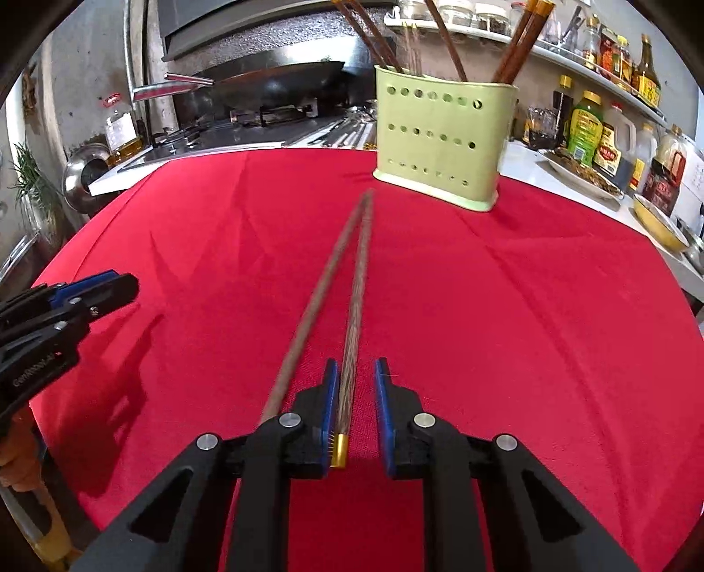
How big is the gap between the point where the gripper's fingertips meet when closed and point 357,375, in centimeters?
0.4

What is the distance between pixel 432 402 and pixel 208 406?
11.4 centimetres

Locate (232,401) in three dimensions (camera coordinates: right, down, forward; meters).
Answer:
(-0.063, 0.051, 0.121)

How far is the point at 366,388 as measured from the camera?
128 millimetres

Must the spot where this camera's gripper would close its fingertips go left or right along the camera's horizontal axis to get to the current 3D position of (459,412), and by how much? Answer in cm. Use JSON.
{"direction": "right", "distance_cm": 4.9}

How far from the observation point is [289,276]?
0.595ft

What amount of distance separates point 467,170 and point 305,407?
246mm

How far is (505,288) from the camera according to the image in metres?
0.172

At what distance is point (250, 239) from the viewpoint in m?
0.214

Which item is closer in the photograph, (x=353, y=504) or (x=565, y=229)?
(x=353, y=504)

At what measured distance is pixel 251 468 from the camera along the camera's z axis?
5.3cm

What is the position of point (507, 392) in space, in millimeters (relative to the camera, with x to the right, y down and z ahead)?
(81, 48, 121)

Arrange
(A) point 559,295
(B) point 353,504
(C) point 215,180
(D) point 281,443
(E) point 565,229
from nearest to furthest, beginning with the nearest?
(D) point 281,443
(B) point 353,504
(A) point 559,295
(E) point 565,229
(C) point 215,180

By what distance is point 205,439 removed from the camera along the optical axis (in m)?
0.061

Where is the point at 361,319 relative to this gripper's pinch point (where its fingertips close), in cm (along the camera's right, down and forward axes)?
(0.3, -2.6, 2.7)

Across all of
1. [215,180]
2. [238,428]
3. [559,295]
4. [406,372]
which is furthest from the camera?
[215,180]

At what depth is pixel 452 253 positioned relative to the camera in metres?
0.197

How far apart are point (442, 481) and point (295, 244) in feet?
0.624

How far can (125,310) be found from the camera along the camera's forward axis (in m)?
0.163

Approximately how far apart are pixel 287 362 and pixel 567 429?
0.160 meters

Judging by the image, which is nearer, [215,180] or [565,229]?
[565,229]

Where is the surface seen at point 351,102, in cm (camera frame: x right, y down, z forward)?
(-1.1, -59.1, 65.0)

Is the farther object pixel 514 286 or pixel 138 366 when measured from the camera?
pixel 514 286

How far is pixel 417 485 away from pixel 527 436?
6.2cm

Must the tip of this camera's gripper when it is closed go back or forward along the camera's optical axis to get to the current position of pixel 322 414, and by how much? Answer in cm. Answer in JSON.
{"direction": "back", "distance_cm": 5.1}

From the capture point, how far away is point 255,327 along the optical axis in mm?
153

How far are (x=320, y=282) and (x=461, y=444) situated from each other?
136 millimetres
